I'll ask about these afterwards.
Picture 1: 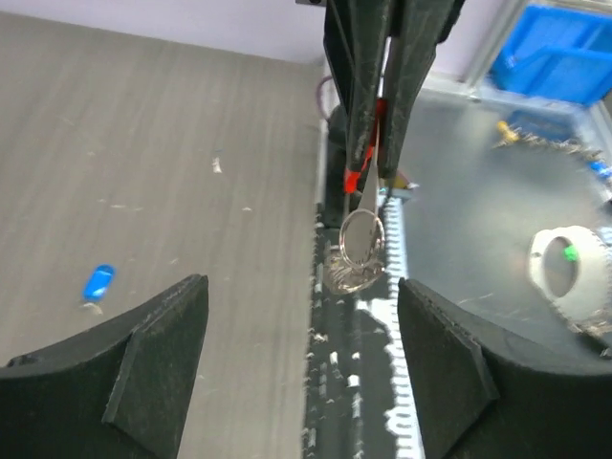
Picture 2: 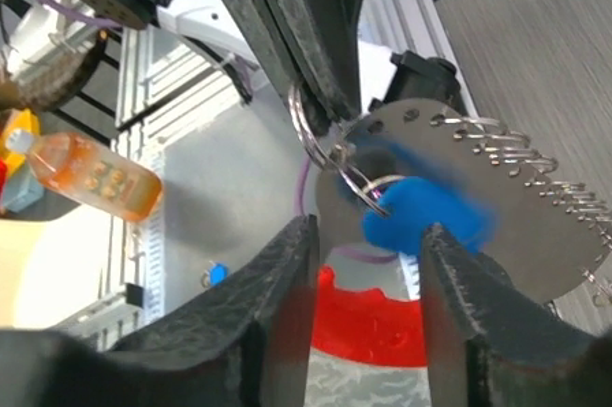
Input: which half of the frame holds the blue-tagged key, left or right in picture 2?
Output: right
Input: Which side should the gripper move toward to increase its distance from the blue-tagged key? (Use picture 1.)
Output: right
